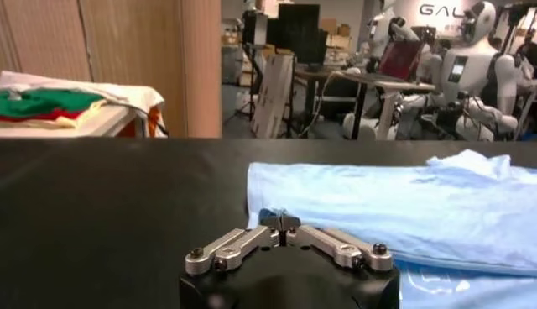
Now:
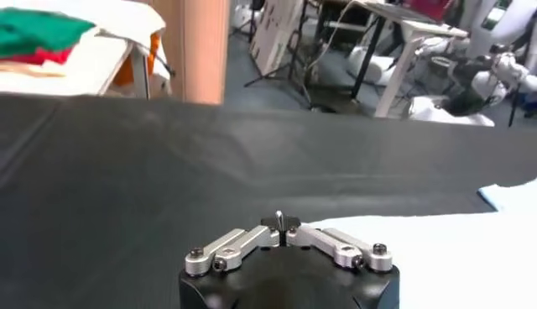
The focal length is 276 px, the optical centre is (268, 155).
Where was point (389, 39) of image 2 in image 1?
[377, 104]
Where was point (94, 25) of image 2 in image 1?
[103, 97]
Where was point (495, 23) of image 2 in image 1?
[459, 76]
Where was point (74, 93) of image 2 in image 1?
[77, 136]
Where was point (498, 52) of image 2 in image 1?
[465, 97]
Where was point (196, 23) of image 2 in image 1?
[196, 103]
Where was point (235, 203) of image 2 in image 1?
[190, 192]
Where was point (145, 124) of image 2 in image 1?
[129, 150]
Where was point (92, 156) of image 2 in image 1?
[82, 169]
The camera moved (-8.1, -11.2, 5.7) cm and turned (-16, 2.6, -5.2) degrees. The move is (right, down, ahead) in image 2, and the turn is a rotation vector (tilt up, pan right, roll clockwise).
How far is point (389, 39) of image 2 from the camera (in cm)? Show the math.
Match in image 1: (377, 104)
Lens distortion: small
Corrected for the turn = (377, 104) rotated by (16, -2.6, 5.2) degrees = (380, 30)
Shift in x = 380 − 389 = -9 px, too small to triangulate
Depth by eye ≈ 280.8 cm
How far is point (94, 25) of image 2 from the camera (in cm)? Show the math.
Match in image 1: (103, 97)
Lens distortion: small
Corrected for the turn = (103, 97) rotated by (16, -2.6, 5.2) degrees = (75, -13)
Shift in y = -13 − 25 = -38 px
Pixels from centre = -13 − 155 = -168 px
Depth = (focal length × move down − pixels from centre × move ahead) / shift = (276 × (-11.2) − (-168) × 5.7) / (-38) = (-3091.2 − (-957.6)) / (-38) = -2133.6 / (-38) = 56.1 cm
